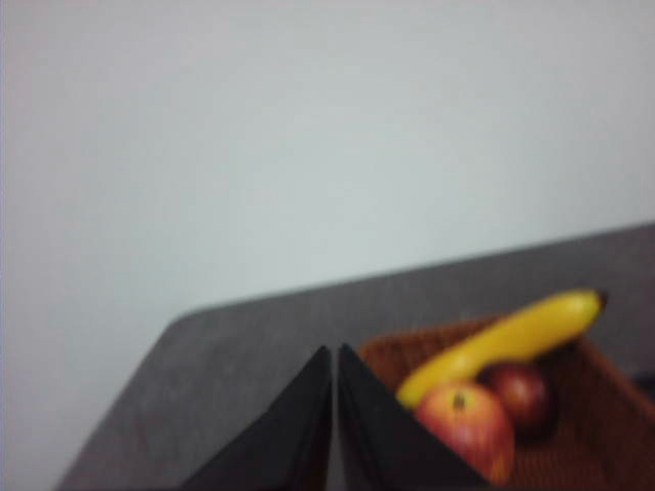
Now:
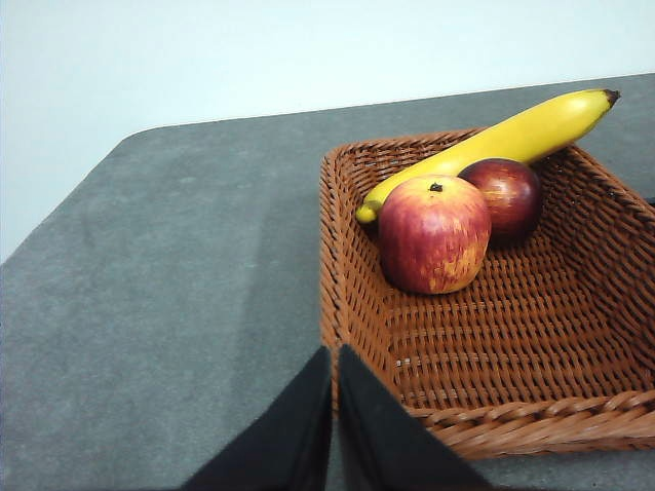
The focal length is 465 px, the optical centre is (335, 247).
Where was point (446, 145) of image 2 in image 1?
[462, 337]
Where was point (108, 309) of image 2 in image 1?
out of view
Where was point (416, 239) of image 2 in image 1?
hidden
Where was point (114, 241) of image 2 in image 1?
[166, 444]
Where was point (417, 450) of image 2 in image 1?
on the gripper
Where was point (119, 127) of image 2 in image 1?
[165, 311]
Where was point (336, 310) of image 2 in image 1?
out of view
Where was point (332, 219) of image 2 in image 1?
hidden
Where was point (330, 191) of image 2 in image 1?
hidden
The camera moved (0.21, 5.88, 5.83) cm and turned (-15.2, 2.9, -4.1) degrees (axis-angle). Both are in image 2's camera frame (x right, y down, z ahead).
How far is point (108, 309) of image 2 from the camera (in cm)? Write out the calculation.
Match in image 1: out of view, so can't triangulate
Depth by eye ~ 33.9 cm
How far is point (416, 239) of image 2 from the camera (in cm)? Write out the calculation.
Match in image 1: hidden, so can't triangulate
Depth by eye ~ 27.0 cm
